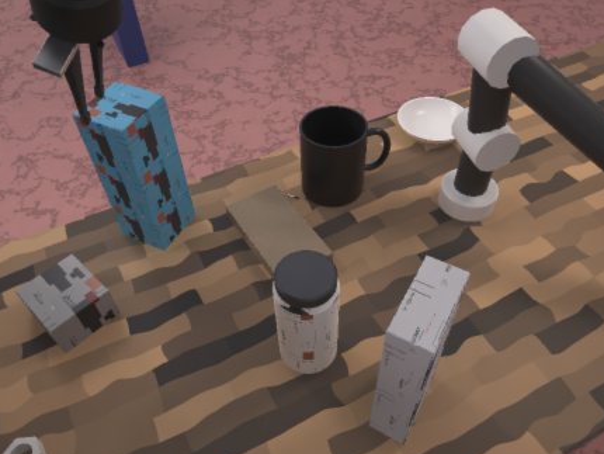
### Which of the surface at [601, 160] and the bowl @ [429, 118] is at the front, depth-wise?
Pretty sure it's the surface at [601, 160].

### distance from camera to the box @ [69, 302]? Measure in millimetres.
Approximately 568 millimetres.

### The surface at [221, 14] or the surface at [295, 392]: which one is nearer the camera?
The surface at [295, 392] is closer to the camera.

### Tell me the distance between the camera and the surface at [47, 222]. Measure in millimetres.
It's 1578 millimetres away.

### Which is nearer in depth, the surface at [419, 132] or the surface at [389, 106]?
The surface at [419, 132] is closer to the camera.

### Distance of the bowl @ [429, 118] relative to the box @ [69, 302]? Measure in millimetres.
About 596 millimetres.

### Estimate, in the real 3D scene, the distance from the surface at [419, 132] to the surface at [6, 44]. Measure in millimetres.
About 2234 millimetres, straight-line.

